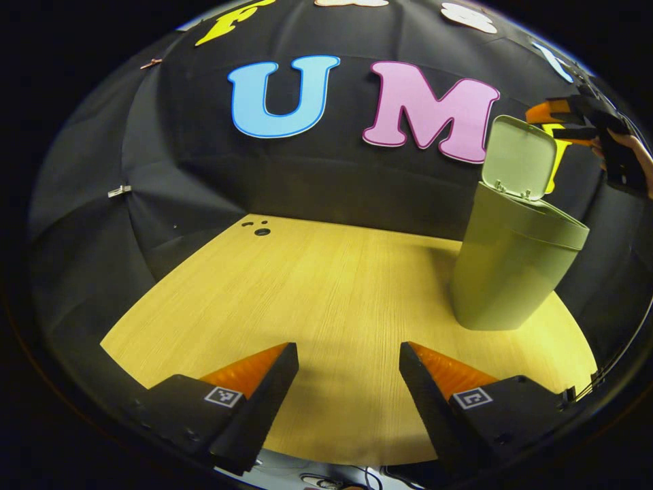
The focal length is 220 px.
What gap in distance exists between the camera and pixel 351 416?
0.700ft

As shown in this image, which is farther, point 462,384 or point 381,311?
point 381,311

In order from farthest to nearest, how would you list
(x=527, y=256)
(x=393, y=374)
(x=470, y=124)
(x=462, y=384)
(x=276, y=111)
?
(x=276, y=111)
(x=470, y=124)
(x=393, y=374)
(x=527, y=256)
(x=462, y=384)

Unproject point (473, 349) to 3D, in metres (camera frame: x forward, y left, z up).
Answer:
(0.303, -0.277, -0.229)

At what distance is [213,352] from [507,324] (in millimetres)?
581

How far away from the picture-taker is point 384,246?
2.200 ft

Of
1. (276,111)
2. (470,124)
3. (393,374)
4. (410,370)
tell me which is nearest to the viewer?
(410,370)

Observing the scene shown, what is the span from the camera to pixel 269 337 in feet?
1.146

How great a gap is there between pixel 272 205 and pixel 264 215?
0.070 meters

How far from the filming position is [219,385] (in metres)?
0.083

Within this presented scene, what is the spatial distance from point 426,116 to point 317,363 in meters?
0.660

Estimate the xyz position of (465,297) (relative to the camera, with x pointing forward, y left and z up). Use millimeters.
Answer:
(352, -271, -115)

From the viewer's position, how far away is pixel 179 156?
2.061 feet

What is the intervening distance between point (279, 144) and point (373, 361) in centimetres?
65.7

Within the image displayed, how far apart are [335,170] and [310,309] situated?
434mm

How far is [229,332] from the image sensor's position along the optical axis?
0.349m

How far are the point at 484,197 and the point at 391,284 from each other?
12.15 inches

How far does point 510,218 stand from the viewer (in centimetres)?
22.3

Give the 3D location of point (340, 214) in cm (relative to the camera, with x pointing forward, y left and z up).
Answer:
(69.5, -4.4, 11.4)

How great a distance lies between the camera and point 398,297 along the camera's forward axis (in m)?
0.456

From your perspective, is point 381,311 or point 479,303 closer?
point 479,303

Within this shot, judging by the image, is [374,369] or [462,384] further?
[374,369]

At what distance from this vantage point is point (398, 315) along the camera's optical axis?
15.93 inches
